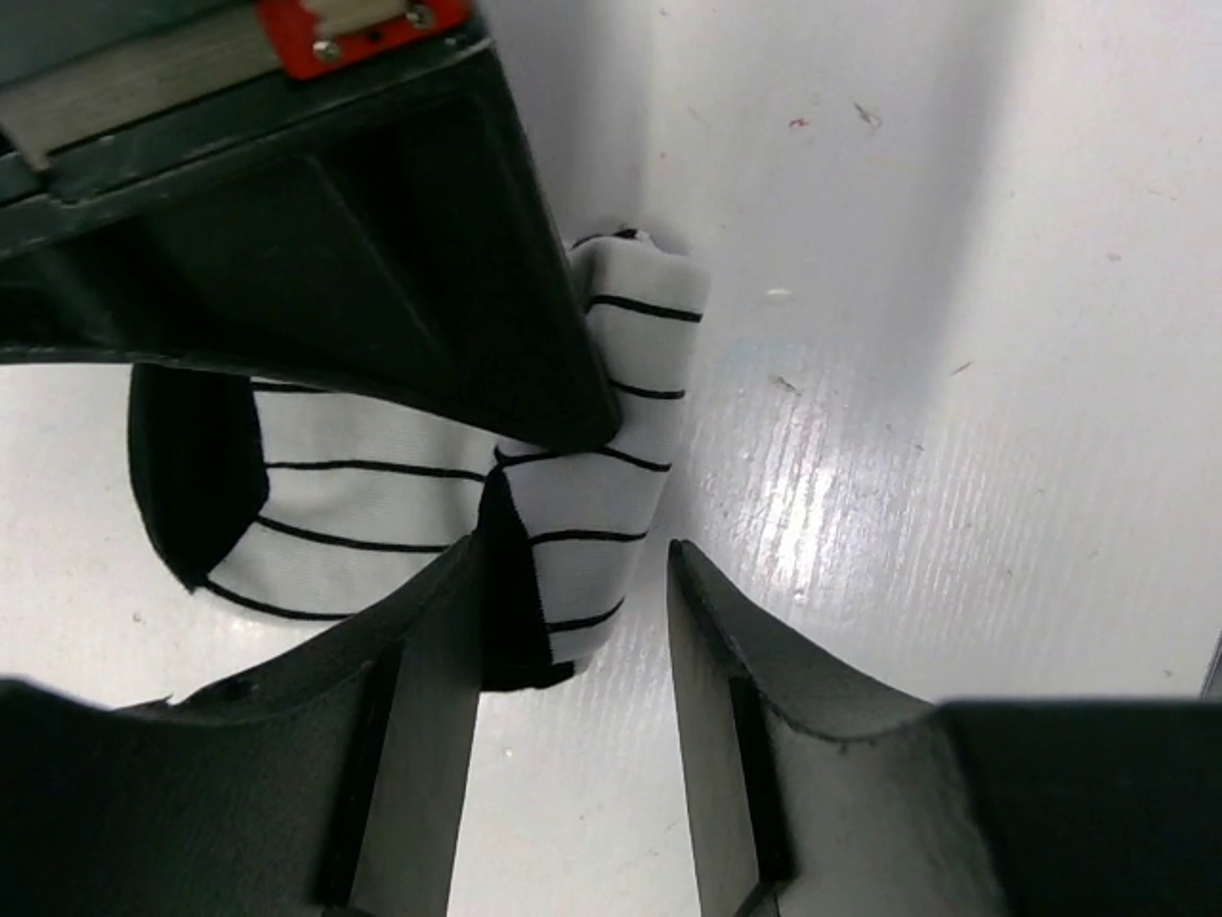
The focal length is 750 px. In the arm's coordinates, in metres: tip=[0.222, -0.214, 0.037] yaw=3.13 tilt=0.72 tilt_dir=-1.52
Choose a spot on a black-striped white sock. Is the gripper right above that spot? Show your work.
Black-striped white sock: pixel (596, 488)
Spot straight below the gripper: (580, 546)
Gap right in the picture ≈ 0.003 m
Gap up in the picture ≈ 0.012 m
Picture right, in the arm's axes = (cos(yaw), sin(yaw)) = (cos(3.13), sin(3.13)) = (-1.000, 0.012)
Picture up, in the arm's axes = (-sin(yaw), cos(yaw)) = (-0.012, -1.000)
Move = gap right × picture right + gap up × picture up = 0.003 × (-1.000, 0.012) + 0.012 × (-0.012, -1.000) = (-0.003, -0.012) m
New position = tip + move = (0.222, -0.214) + (-0.003, -0.012) = (0.219, -0.226) m
Length of the move = √((-0.003)² + (-0.012)²) = 0.012 m
Lined up (within 0.02 m)? 0.012 < 0.02, so yes
